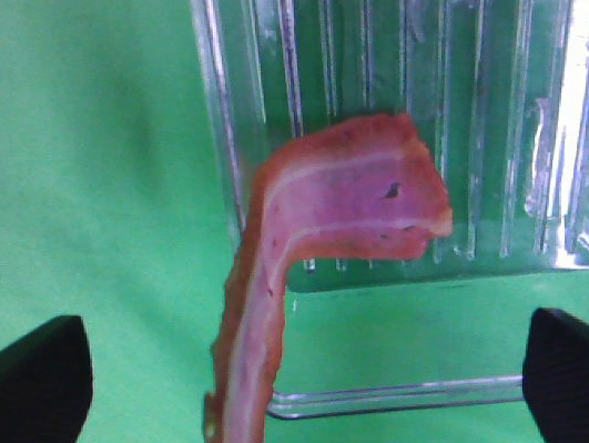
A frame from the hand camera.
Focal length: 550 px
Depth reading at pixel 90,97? 16.0 centimetres
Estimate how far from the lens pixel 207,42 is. 15.4 centimetres
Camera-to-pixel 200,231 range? 17.9 centimetres
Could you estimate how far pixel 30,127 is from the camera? 16.4 centimetres
